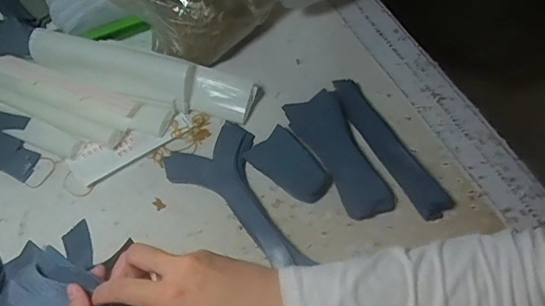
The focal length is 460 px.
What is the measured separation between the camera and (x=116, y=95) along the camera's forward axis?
1.858 feet

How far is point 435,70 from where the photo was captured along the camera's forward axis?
615 millimetres

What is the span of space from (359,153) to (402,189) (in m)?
0.065

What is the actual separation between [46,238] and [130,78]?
21.0 centimetres

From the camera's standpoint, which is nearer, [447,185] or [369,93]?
[447,185]

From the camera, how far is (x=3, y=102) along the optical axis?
0.566m

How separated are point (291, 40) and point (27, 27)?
35.4 centimetres

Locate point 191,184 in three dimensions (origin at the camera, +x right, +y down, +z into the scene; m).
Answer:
(-0.094, 0.037, 0.541)

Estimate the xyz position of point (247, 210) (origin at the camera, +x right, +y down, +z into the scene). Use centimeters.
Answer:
(-2.8, 6.4, 51.5)

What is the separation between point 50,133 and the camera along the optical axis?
1.824ft

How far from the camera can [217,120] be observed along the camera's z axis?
1.924 feet

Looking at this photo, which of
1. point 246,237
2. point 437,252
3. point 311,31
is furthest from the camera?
point 311,31

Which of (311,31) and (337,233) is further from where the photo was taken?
(311,31)

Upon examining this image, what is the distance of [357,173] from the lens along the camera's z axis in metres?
0.535

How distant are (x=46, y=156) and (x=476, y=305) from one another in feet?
1.599

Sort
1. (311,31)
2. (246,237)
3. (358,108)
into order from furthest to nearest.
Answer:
(311,31) → (358,108) → (246,237)

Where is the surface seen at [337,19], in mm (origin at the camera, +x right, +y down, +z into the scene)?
(94, -194, 673)

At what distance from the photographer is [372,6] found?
678mm

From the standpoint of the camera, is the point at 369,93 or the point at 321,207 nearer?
the point at 321,207

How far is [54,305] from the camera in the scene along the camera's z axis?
0.347 meters

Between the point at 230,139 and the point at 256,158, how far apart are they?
0.130 feet

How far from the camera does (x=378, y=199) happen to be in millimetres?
521

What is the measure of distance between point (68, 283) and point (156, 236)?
0.165m
